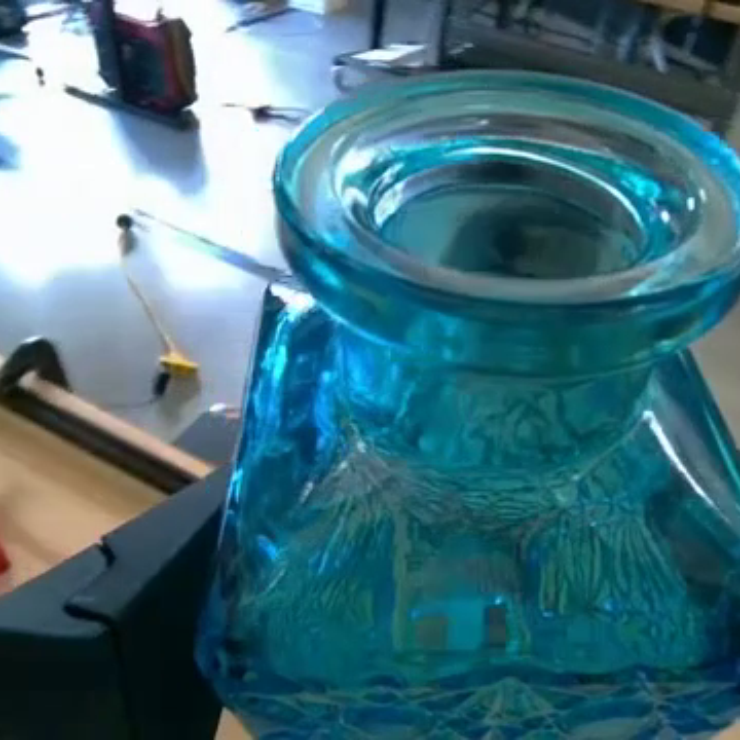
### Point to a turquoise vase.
<504, 414>

